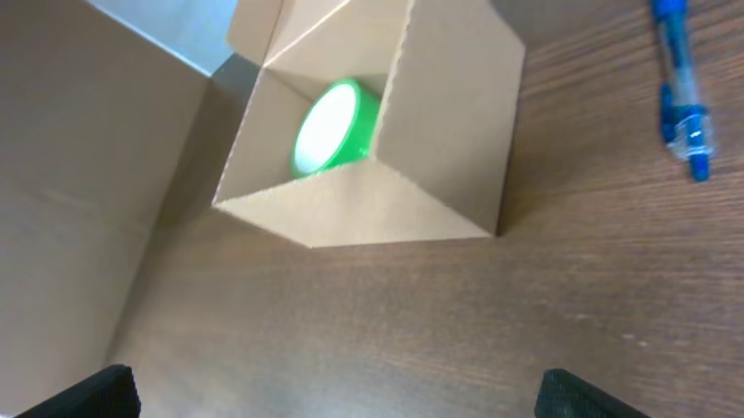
Question: lateral delta fingertips to the blue pen
Give it in centimeters. Number only. Positive means right.
Answer: 14.8

Question: Along the gripper's pointing direction, how far is the fingertip plane from the blue pen (centimeters)? Number only.
Answer: 11.1

